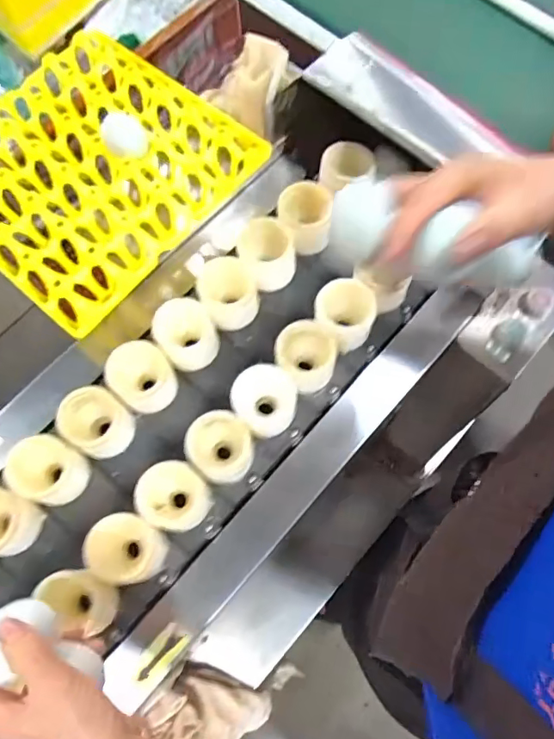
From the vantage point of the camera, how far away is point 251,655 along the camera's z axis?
0.68m

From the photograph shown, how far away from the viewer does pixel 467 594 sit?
0.847ft

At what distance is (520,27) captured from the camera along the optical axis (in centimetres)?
90.7

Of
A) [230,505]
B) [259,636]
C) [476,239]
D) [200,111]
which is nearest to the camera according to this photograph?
[476,239]

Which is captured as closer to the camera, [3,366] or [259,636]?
[259,636]

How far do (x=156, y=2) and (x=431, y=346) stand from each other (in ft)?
1.89

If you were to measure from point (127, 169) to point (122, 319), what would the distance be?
0.505 ft

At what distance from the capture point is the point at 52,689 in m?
0.30

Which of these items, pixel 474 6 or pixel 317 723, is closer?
pixel 474 6

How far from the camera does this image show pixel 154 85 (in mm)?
617

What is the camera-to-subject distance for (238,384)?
0.50m

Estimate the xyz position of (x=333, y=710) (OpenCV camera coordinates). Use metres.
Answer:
(0.155, 0.933, 1.282)

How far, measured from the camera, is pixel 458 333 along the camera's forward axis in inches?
22.24

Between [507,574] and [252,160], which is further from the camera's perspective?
[252,160]

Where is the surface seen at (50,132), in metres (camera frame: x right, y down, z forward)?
(-0.256, -0.264, 0.619)

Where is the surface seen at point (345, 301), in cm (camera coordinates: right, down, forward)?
(7.1, -6.6, 52.6)

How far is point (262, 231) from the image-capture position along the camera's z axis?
55.6cm

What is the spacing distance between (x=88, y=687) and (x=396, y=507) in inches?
21.24

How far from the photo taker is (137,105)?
657mm

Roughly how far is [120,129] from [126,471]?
1.160 feet

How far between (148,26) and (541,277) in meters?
0.60

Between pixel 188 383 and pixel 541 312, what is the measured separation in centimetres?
39.7

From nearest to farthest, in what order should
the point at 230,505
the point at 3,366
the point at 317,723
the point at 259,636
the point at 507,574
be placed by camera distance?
the point at 507,574
the point at 230,505
the point at 259,636
the point at 317,723
the point at 3,366
